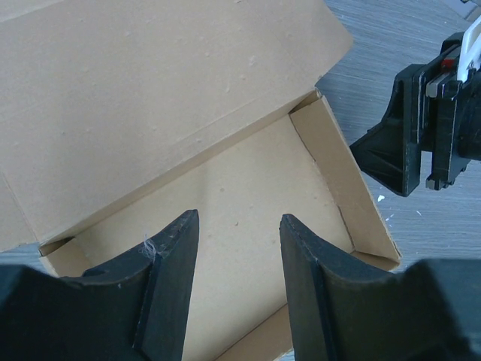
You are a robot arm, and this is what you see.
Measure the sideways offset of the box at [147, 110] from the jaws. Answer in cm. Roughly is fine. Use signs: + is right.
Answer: -7
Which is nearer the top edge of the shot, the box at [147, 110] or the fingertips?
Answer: the box at [147, 110]
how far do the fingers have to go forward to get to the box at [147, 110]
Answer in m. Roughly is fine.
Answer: 0.11
